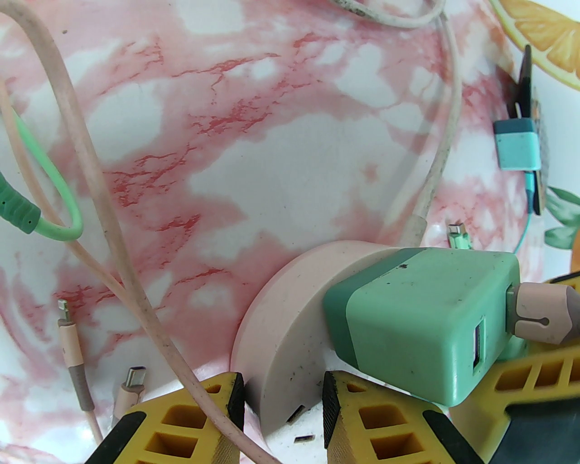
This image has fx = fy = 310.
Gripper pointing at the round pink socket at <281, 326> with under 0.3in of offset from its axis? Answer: No
